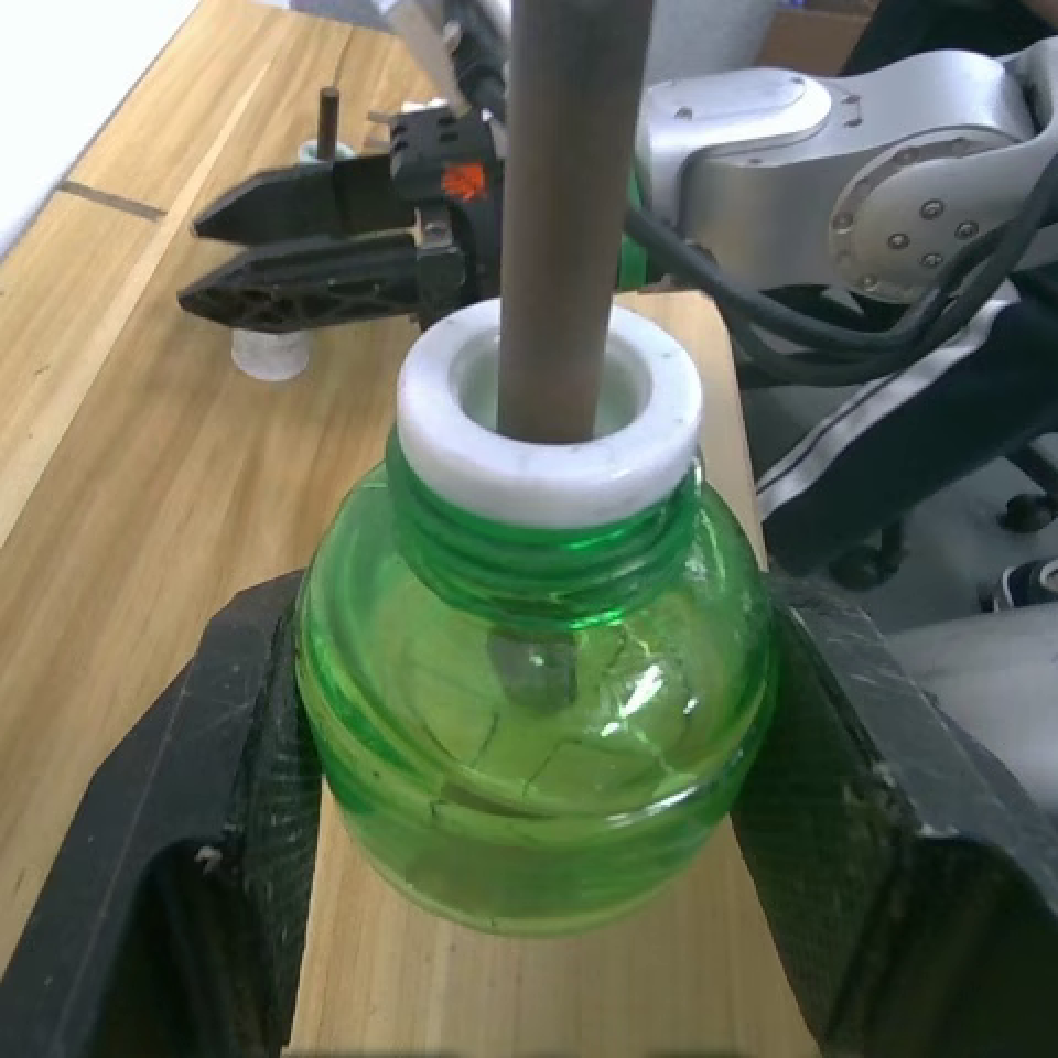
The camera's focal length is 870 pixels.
The physical width of the bottle comes out to 1.6 in.
The camera is separated from the bottle by 2.6 in.
